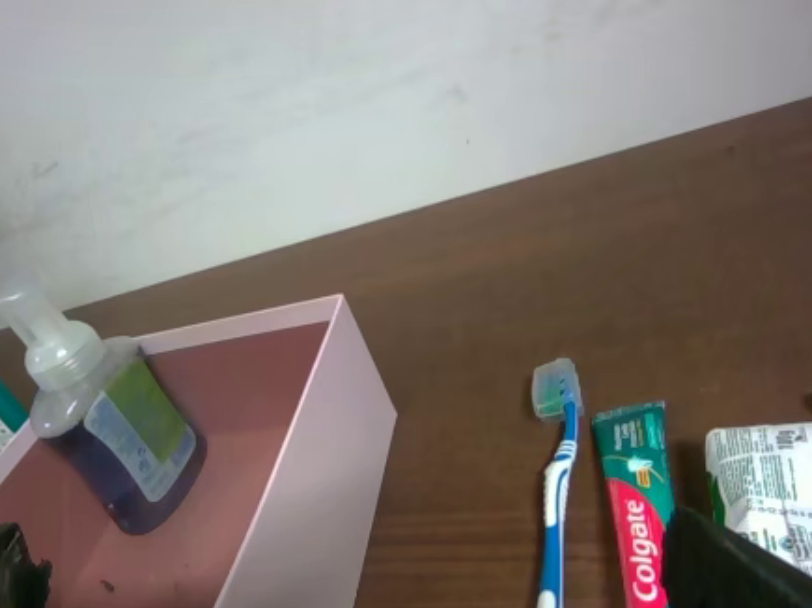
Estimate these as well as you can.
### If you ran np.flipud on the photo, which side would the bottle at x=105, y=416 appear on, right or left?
left

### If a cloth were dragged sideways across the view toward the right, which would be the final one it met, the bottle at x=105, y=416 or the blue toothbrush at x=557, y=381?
the blue toothbrush

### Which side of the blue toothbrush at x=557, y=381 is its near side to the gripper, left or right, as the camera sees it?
left

